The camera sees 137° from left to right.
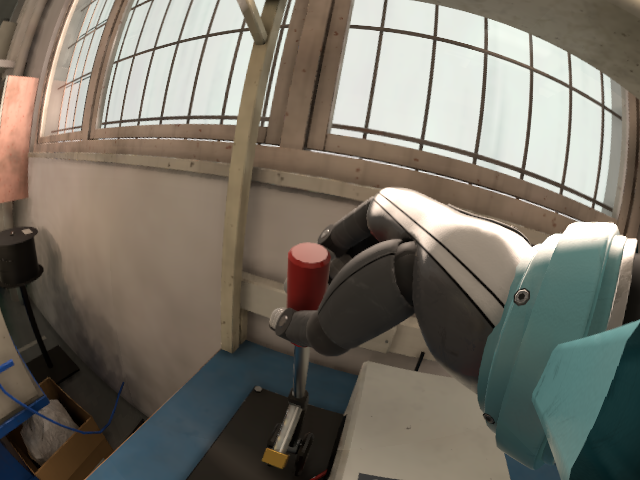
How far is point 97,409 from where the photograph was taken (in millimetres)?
808

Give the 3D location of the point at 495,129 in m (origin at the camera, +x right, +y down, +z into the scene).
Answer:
(0.886, -0.558, 1.070)

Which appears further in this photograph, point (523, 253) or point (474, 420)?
point (474, 420)

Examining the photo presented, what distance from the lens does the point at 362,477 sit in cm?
17.6

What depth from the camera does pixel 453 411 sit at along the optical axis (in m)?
0.263

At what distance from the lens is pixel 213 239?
1.792 feet

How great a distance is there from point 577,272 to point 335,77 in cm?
52.2

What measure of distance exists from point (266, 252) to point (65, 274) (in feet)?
3.755

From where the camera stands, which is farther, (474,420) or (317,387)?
(317,387)

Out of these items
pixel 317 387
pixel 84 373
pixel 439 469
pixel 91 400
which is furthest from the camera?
pixel 84 373

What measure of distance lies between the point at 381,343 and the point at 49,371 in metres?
1.774

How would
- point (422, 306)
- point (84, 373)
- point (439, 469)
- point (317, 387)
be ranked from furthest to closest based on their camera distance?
point (84, 373), point (317, 387), point (439, 469), point (422, 306)

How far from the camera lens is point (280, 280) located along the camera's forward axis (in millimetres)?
524

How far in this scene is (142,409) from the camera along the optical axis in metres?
0.903

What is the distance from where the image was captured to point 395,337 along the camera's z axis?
446 mm

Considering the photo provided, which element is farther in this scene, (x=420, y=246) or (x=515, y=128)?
(x=515, y=128)

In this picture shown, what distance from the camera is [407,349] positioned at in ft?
1.459

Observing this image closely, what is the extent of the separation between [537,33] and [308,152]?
1.532ft

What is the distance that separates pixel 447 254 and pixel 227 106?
5.474 ft

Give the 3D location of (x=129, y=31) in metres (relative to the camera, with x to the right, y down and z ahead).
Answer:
(-1.747, -1.912, 1.470)

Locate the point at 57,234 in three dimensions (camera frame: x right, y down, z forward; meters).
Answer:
(-1.198, -0.025, 0.803)

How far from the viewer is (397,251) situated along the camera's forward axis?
0.087 metres

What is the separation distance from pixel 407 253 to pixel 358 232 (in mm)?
65
